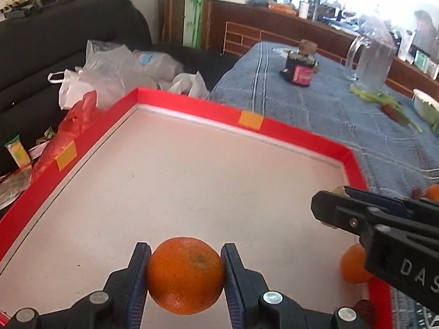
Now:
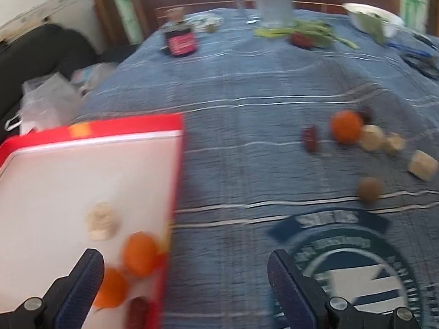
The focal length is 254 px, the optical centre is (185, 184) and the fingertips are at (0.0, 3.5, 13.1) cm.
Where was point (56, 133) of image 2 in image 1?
[213, 110]
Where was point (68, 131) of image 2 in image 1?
[236, 114]
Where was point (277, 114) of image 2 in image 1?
[392, 171]
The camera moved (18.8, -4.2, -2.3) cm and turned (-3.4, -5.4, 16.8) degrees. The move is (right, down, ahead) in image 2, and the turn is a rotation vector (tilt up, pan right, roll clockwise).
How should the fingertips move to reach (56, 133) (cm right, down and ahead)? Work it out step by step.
In image 1: (213, 110)
Lens distortion: too large to triangulate
Depth ≈ 27.9 cm
Right of the camera ≈ -15.8 cm
Down from the camera ≈ -6.2 cm
Offset = (right, down, depth) - fingertips = (-15.8, -6.2, 27.9) - (0.0, 3.5, 13.1) = (-15.8, -9.7, 14.8) cm
Would closing now pinch that exact spot? no
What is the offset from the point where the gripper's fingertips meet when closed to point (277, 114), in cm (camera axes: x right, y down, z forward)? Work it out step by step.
In image 1: (392, 171)
Lens distortion: too large to triangulate
Depth ≈ 25.7 cm
Right of the camera ≈ 10.0 cm
Down from the camera ≈ -7.6 cm
Offset = (right, down, depth) - fingertips = (10.0, -7.6, 25.7) - (0.0, 3.5, 13.1) = (10.0, -11.1, 12.6) cm
Would closing now pinch that exact spot? no
